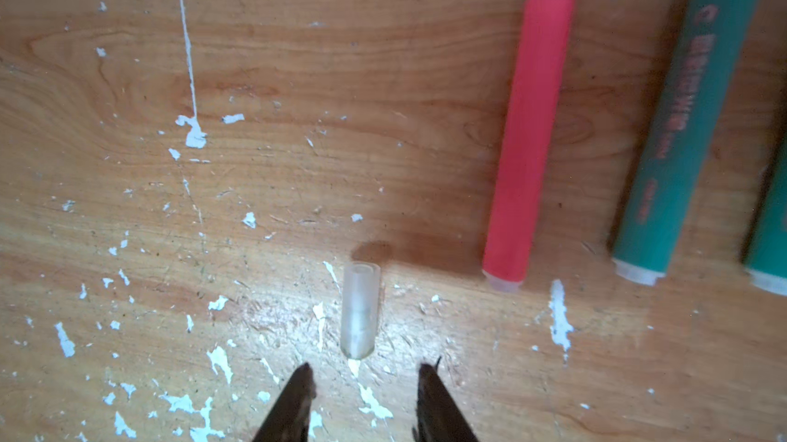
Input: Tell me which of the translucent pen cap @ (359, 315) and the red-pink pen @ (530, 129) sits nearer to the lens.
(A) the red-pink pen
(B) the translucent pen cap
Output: A
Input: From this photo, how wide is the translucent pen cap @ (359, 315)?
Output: 17 millimeters
